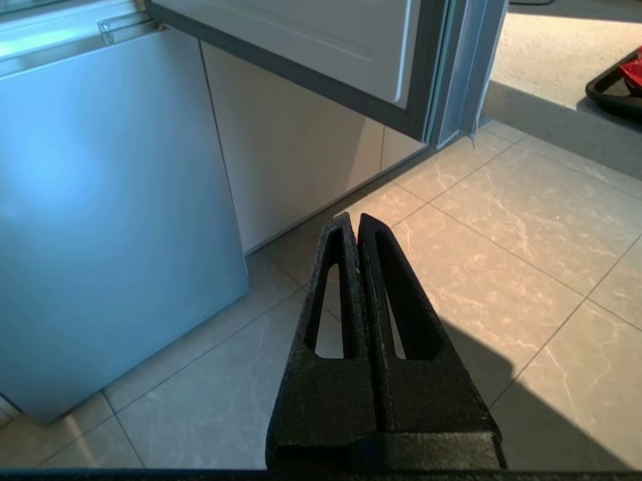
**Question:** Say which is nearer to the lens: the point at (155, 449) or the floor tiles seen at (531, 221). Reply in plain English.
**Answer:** The point at (155, 449).

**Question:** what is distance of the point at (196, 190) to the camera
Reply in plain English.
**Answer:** That's 0.948m.

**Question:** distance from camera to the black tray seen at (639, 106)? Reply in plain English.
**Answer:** Estimated at 0.352m.

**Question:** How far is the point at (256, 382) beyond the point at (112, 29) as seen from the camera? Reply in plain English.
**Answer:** Looks like 0.374m.

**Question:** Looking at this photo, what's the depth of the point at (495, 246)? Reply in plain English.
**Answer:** Estimated at 1.404m.

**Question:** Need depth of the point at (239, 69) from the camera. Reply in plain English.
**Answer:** It's 0.940m away.

